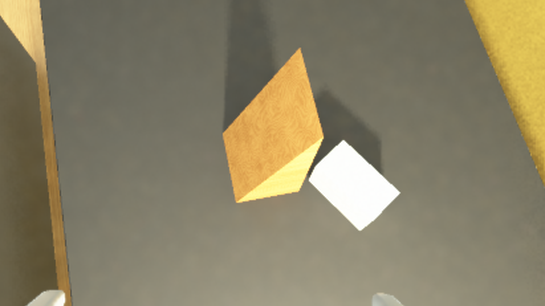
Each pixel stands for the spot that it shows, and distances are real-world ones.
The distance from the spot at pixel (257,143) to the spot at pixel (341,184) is 3.6 inches.
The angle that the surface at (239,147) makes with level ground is 68 degrees.
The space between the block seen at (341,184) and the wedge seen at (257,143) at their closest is 0.5 inches.
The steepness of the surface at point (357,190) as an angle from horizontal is 0 degrees.
